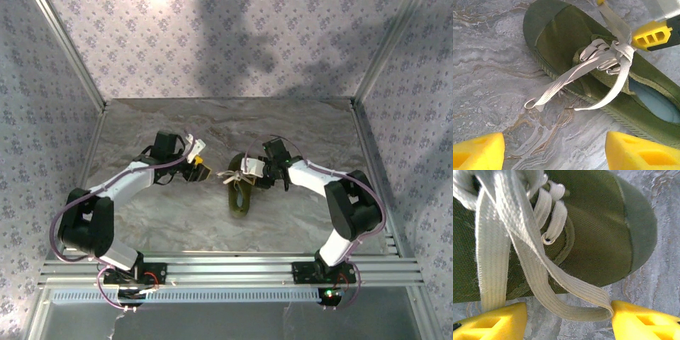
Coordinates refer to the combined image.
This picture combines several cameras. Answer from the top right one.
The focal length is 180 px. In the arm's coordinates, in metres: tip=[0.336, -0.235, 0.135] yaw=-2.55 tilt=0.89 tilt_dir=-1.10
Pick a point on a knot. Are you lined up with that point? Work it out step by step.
Knot: at (622, 51)
Going straight down, the gripper lands at: (539, 151)
Gap right in the image ≈ 0.068 m
Gap up in the image ≈ 0.081 m
Image right, in the arm's axes = (cos(yaw), sin(yaw)) = (cos(-2.55), sin(-2.55)) = (-0.830, -0.558)
Image up, in the arm's axes = (-sin(yaw), cos(yaw)) = (0.558, -0.830)
Move = gap right × image right + gap up × image up = 0.068 × (-0.830, -0.558) + 0.081 × (0.558, -0.830) = (-0.011, -0.105) m
Goal = tip + move = (0.336, -0.235) + (-0.011, -0.105) = (0.325, -0.340) m
Distance to move = √((-0.011)² + (-0.105)²) = 0.106 m
Lined up (within 0.02 m)? 0.106 ≥ 0.02, so no
